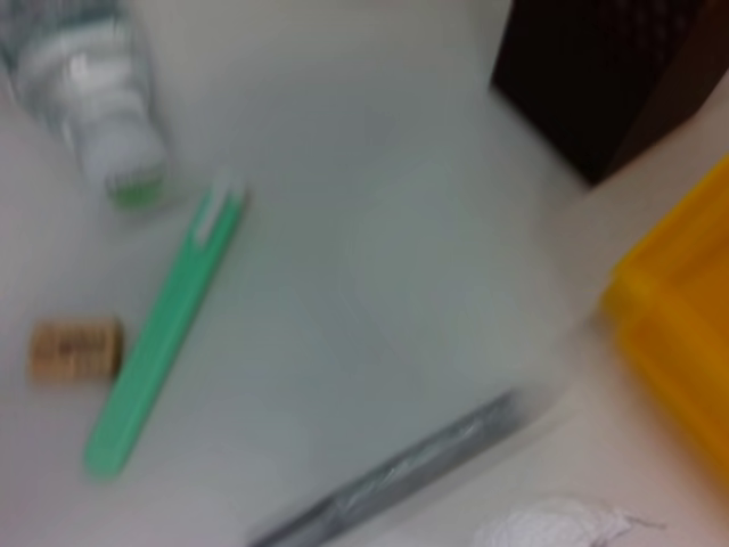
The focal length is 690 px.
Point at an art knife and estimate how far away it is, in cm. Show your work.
Position in the image: (165, 331)
Edges: (96, 474), (234, 181)
Span in pixels = sqrt((234 - 96)**2 + (474 - 181)**2) = 324 px
True span ~ 13.4 cm
Depth = focal length * true span / span in pixels = 690 * 13.4 / 324 = 28.5 cm
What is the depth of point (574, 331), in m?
0.291
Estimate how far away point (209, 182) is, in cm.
31.3
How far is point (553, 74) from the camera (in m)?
0.294
